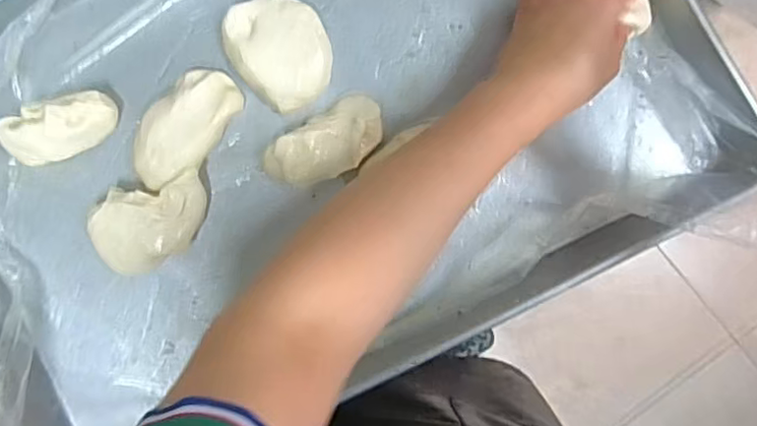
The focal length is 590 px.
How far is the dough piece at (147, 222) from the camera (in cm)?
47.8
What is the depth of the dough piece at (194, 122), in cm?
47.9
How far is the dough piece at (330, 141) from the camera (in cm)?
46.8
